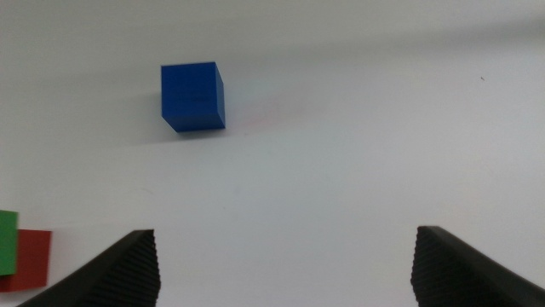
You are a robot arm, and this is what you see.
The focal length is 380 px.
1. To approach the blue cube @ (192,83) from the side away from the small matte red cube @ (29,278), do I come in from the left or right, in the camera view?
right
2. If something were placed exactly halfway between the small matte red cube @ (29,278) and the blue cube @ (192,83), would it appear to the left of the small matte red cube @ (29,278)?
no
